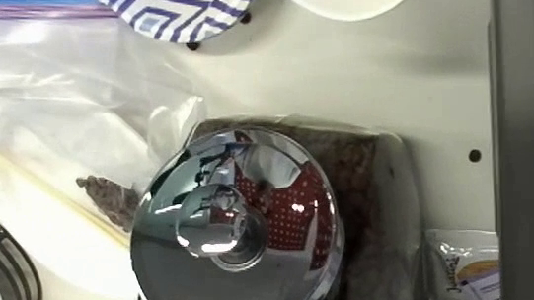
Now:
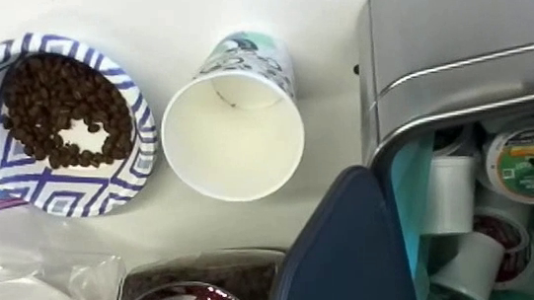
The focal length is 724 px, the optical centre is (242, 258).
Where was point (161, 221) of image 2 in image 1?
[262, 73]
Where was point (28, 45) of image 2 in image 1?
out of view
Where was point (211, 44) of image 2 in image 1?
out of view
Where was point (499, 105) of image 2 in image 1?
out of view
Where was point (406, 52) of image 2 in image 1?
out of view
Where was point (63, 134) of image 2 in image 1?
out of view
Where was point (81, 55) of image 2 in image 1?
out of view
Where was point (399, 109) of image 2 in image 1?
out of view
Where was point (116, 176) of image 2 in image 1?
out of view
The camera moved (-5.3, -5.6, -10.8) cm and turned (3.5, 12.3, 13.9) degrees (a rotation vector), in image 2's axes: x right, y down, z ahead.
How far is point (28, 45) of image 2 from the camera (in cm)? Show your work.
Match in image 1: out of view, so can't triangulate
Estimated depth ~ 50.5 cm
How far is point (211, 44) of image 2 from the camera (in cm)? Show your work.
Match in image 1: out of view, so can't triangulate
Estimated depth ~ 52.4 cm
